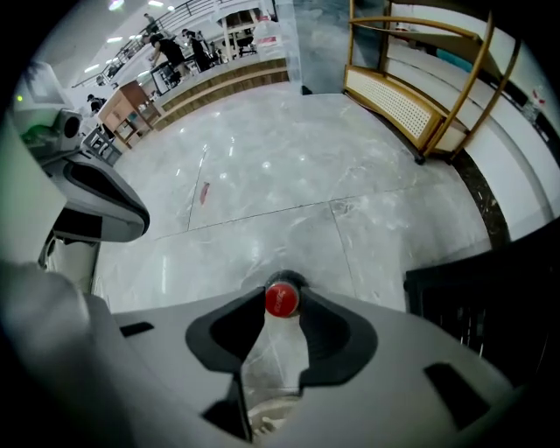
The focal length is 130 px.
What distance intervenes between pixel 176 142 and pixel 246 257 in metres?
0.926

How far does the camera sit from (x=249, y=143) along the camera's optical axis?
467 millimetres

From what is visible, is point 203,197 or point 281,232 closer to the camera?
point 281,232

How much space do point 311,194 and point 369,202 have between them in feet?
0.502

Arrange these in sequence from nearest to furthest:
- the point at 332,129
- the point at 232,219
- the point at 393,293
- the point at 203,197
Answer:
the point at 393,293 < the point at 232,219 < the point at 203,197 < the point at 332,129

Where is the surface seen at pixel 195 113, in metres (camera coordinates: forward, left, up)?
(0.843, 0.766, 0.977)

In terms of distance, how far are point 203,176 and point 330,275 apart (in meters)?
0.512

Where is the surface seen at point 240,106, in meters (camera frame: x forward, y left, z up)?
(0.682, 0.277, 0.774)

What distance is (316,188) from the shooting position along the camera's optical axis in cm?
34.0

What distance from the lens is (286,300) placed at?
0.099 m

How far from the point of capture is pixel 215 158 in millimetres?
462

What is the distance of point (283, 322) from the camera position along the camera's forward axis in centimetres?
23.0

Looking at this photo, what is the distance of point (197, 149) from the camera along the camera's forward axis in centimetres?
52.9

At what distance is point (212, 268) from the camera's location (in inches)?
11.66

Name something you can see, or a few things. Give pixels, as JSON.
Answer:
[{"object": "red cap", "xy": [283, 297]}]

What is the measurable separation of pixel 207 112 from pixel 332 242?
1231 mm

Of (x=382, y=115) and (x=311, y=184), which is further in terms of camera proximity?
(x=382, y=115)

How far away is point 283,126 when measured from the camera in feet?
1.594
